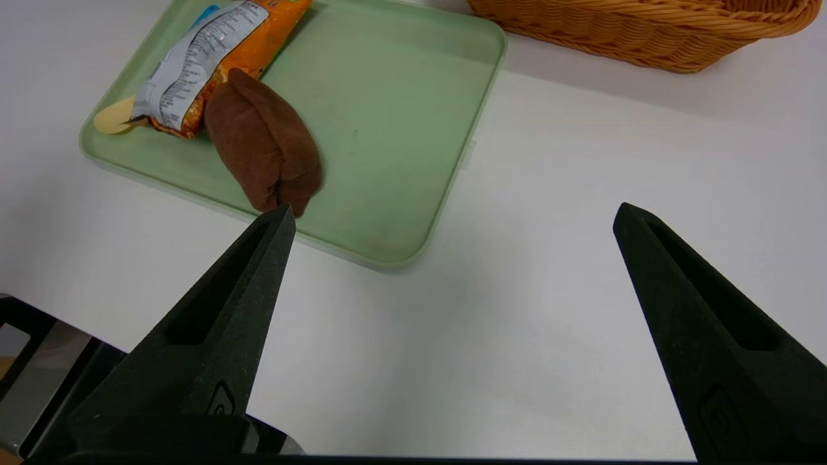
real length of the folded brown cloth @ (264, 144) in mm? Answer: Roughly 126 mm.
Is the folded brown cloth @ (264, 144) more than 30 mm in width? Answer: Yes.
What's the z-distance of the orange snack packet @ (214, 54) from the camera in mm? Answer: Roughly 379 mm.
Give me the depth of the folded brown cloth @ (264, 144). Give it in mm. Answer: Roughly 321 mm.
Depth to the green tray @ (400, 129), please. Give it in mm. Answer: Roughly 389 mm.
